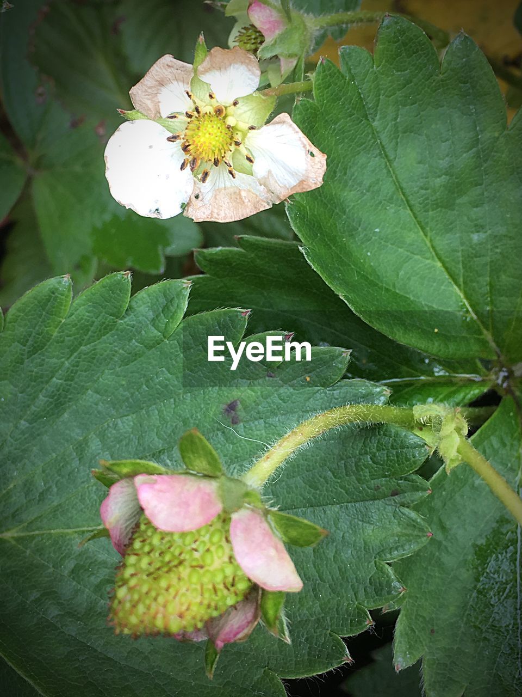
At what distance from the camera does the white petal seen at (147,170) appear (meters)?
about 0.120m
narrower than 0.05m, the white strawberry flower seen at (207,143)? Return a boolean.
true
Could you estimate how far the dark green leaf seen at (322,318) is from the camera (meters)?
about 0.128m
